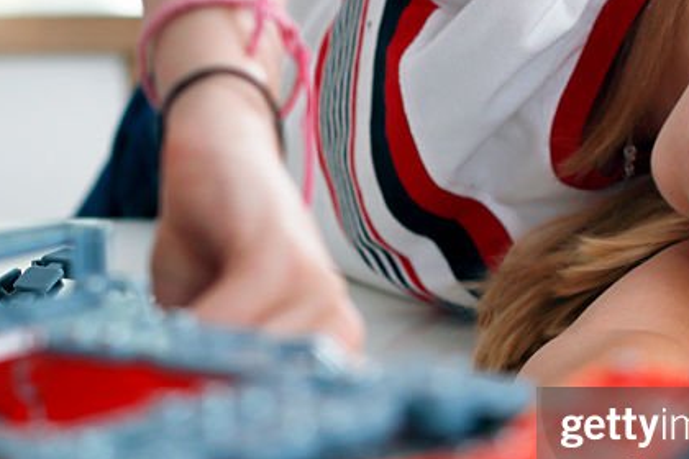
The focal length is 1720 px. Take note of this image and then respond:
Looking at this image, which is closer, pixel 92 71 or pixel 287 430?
pixel 287 430

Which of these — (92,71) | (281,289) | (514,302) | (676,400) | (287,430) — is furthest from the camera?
(92,71)

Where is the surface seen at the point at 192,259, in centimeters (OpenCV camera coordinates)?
(-5, 1, 53)

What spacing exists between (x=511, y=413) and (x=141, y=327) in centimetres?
10

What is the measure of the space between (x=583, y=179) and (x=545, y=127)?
0.04 m

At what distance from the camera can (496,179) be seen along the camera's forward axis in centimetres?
100

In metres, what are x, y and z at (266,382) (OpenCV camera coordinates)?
(-0.02, 0.03, 0.37)

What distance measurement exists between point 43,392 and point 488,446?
121 mm

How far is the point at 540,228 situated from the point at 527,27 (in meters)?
0.11

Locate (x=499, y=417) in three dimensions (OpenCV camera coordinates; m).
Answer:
(0.03, 0.04, 0.37)

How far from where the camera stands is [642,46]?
94cm

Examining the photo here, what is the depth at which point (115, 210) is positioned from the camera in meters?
1.25

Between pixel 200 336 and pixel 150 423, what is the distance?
0.08 metres

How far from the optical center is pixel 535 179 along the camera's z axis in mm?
985

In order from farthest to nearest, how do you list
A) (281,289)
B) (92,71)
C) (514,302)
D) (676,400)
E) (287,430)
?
(92,71), (514,302), (281,289), (676,400), (287,430)

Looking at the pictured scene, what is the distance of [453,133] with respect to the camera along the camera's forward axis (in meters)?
0.98

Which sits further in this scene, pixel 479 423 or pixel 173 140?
pixel 173 140

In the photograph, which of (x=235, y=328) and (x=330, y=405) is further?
(x=235, y=328)

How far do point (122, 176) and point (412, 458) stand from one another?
894 millimetres

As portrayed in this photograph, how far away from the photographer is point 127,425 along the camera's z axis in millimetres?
332

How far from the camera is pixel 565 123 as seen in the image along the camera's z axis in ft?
3.17

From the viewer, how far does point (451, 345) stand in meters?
0.89

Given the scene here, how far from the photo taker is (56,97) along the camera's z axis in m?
1.77
